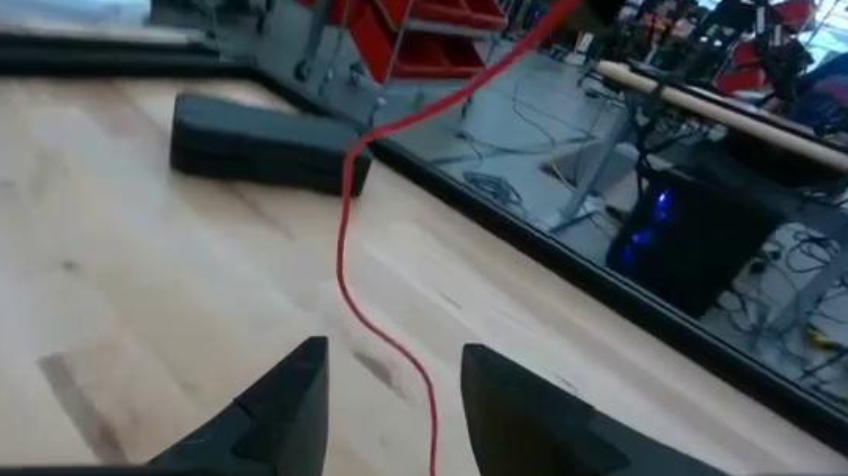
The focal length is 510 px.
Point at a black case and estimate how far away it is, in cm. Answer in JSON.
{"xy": [242, 143], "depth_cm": 38.2}
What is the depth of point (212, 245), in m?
0.32
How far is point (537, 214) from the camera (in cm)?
254.5
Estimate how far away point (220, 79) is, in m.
0.58
